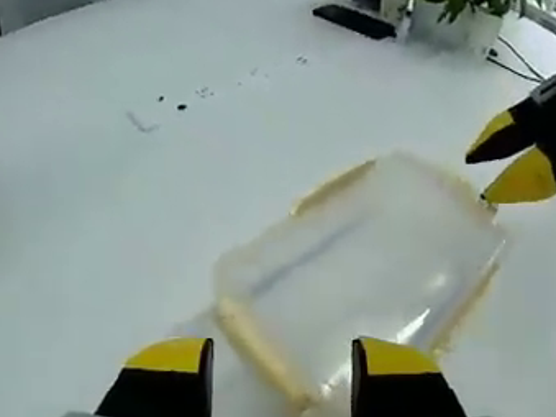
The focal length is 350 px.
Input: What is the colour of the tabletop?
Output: The tabletop is white.
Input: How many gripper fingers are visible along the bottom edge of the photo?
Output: Two gripper fingers
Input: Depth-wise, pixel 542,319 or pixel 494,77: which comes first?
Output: Pixel 542,319.
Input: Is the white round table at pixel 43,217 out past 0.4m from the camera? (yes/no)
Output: No.
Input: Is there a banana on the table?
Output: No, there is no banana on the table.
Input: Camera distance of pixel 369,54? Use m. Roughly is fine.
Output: Approx. 0.52m.
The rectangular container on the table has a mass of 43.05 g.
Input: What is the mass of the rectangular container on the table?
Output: 43.05 g
